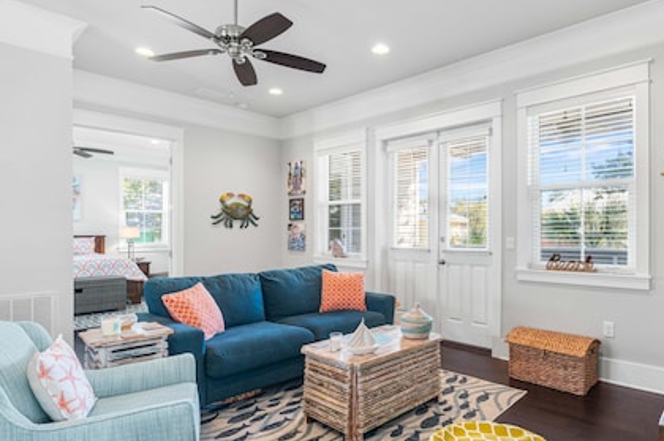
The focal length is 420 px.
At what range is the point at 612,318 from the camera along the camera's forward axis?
10.2ft

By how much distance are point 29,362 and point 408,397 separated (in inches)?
79.2

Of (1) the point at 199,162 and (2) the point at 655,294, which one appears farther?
(1) the point at 199,162

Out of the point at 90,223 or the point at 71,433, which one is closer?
the point at 71,433

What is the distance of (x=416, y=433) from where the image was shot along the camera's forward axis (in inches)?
97.7

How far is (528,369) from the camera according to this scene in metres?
3.20

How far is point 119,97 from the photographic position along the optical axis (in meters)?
5.08

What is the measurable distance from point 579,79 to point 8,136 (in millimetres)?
4519

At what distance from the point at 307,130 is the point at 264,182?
39.1 inches

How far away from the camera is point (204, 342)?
297 centimetres

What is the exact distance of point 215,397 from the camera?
9.61ft

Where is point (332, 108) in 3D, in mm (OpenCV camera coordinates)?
(49, -1486, 5716)

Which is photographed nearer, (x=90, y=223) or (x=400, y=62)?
(x=400, y=62)

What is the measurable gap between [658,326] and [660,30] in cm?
221

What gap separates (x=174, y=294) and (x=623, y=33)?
3.95 metres

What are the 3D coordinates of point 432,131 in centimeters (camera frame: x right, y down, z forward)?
(114, -98, 463)

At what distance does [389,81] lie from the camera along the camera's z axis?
15.8ft

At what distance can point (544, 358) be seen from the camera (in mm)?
3090

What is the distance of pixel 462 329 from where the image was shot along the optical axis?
4296mm

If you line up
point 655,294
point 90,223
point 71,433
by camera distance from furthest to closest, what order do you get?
1. point 90,223
2. point 655,294
3. point 71,433

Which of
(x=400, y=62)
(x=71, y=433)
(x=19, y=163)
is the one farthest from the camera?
(x=400, y=62)

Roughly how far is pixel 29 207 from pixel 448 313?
3853 millimetres

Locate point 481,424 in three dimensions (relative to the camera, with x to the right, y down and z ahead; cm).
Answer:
(62, 84, 166)
